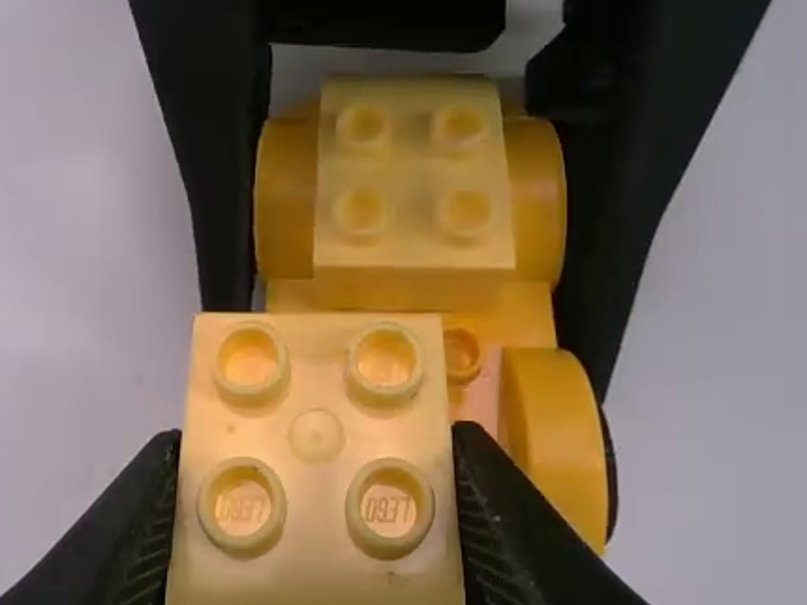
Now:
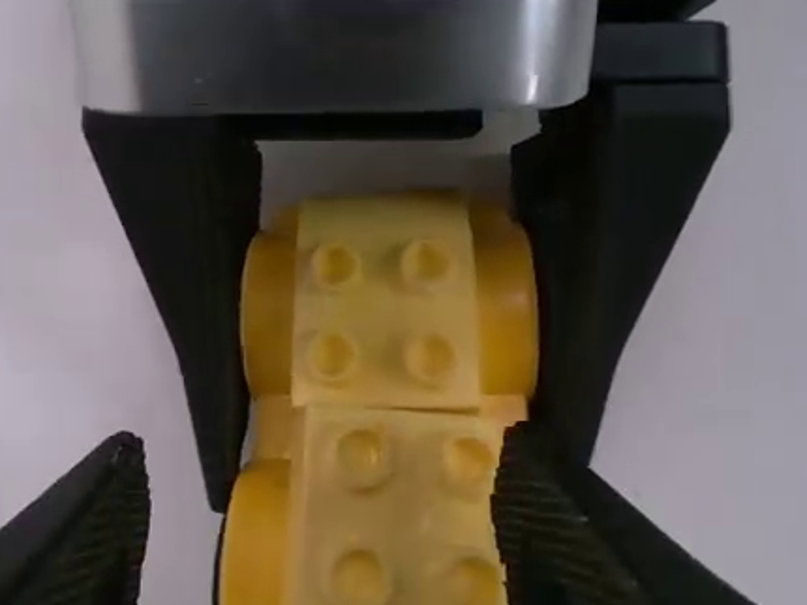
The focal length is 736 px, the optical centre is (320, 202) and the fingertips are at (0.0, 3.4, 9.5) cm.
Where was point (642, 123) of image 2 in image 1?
out of view
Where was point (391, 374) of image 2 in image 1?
[423, 231]
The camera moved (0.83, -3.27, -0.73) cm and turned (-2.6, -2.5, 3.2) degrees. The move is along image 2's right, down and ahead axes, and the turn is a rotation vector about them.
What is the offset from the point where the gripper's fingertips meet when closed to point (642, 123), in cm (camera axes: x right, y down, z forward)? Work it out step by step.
Same point in image 1: out of view, so can't triangulate
Estimated depth ≈ 10.9 cm
Right of the camera = (x - centre x) × depth / focal length = (642 - 320) × 10.9 / 736 = 4.8 cm
Down from the camera = (y - centre y) × depth / focal length = (123 - 202) × 10.9 / 736 = -1.2 cm
From the fingertips = (right, down, depth) - fingertips = (4.8, -1.2, 10.9) - (0.0, 3.4, 9.5) = (4.8, -4.6, 1.4) cm
Between the fingers? no
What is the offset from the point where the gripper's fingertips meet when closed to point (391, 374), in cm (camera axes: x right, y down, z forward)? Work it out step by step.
Same point in image 1: (423, 231)
Lens distortion: small
Without the rotation = (423, 231) rotated by (2.6, 2.5, -3.2) degrees = (456, 191)
Parallax in y = 191 - 374 = -183 px
Pixels from centre = 191 - 202 = -11 px
Depth = (focal length × move down - pixels from centre × move ahead) / parallax = (736 × (-3.27) - (-11) × (-0.73)) / (-183) = (-2406.72 - 8.03) / (-183) = -2414.75 / (-183) = 13.2 cm
Right of the camera = (x - centre x) × depth / focal length = (391 - 320) × 13.2 / 736 = 1.3 cm
Down from the camera = (y - centre y) × depth / focal length = (374 - 202) × 13.2 / 736 = 3.1 cm
From the fingertips = (right, down, depth) - fingertips = (1.3, 3.1, 13.2) - (0.0, 3.4, 9.5) = (1.3, -0.3, 3.7) cm
Between the fingers? no
